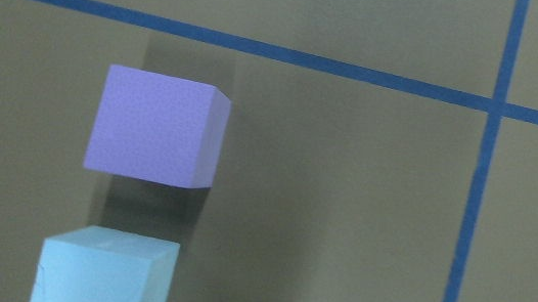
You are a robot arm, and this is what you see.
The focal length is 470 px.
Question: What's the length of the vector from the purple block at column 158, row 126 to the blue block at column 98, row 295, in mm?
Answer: around 99 millimeters

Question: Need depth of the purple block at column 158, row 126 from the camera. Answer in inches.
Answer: around 10.4 inches

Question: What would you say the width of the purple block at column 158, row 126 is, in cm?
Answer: around 7.6 centimeters

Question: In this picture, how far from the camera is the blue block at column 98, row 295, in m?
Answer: around 0.260 meters

